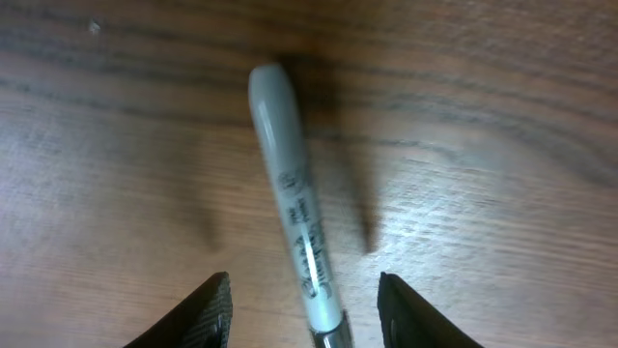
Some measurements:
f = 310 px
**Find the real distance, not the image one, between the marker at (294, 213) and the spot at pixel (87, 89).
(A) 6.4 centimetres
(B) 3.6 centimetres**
A

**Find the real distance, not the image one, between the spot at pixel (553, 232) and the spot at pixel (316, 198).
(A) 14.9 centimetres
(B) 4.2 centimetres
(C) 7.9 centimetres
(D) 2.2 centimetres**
C

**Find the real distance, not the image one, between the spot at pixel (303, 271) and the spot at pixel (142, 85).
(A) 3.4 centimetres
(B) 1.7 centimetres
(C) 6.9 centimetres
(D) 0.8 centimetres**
C

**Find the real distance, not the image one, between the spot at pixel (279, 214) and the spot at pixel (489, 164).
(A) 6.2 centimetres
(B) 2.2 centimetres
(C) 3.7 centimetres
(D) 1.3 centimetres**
A

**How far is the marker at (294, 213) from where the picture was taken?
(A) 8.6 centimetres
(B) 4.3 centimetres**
A

